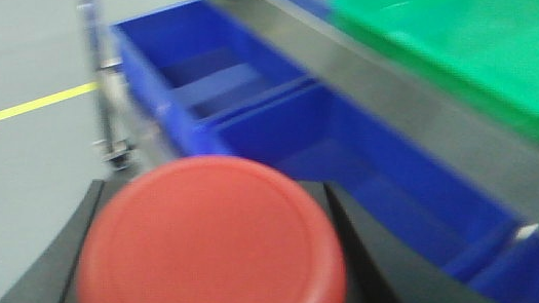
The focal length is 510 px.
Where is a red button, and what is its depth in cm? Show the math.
Pixel: (212, 251)
Edge pixels: (82, 251), (340, 251)
Apparent size = 340 - 82 = 258 px
True size ~ 4.4 cm
Distance from the camera = focal length * true size / apparent size = 510 * 4.4 / 258 = 8.7 cm
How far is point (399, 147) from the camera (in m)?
0.97
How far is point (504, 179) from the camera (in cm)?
36.2
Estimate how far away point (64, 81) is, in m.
2.10
